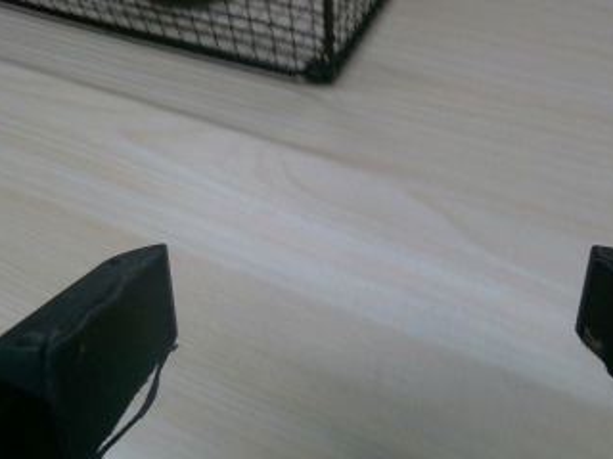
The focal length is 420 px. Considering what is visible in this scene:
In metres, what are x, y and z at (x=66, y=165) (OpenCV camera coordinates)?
(-0.126, -0.034, 0.228)

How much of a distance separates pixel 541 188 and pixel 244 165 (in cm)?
14.9

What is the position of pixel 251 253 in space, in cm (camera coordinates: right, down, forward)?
(-2.4, 1.1, 18.8)

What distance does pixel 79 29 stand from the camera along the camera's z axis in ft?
0.986

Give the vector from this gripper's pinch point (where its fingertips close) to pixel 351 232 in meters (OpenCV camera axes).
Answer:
(0.003, -0.005, 0.078)

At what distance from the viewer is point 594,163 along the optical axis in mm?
201

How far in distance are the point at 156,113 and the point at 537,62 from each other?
0.765 feet

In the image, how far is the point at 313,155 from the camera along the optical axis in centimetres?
21.8

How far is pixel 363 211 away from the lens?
7.72 inches

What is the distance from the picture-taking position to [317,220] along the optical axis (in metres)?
0.195

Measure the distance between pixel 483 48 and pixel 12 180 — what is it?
0.926 ft

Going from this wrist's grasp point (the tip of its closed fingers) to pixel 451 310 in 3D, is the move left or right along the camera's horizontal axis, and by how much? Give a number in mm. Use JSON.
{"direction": "right", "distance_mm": 42}

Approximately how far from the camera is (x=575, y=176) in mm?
198

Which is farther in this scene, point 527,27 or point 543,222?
point 527,27

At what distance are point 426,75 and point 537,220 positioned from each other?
0.115 m

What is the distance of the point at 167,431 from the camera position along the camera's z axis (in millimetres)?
150

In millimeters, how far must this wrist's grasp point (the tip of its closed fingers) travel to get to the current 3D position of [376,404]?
69

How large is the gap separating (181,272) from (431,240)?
0.367 feet

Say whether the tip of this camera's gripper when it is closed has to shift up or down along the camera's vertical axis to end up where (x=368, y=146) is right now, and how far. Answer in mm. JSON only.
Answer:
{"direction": "up", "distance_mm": 50}

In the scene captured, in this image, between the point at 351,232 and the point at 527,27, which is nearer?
the point at 351,232

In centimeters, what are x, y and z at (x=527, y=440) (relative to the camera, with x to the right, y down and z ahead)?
(7.7, 7.4, 13.9)

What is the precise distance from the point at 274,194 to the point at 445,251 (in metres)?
0.085

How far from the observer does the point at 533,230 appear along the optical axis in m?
0.183

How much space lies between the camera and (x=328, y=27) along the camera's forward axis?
0.225 meters

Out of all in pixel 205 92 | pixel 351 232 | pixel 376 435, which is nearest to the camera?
pixel 376 435

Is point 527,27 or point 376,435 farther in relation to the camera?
point 527,27

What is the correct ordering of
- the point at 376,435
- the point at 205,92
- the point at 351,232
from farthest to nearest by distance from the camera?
the point at 205,92 → the point at 351,232 → the point at 376,435
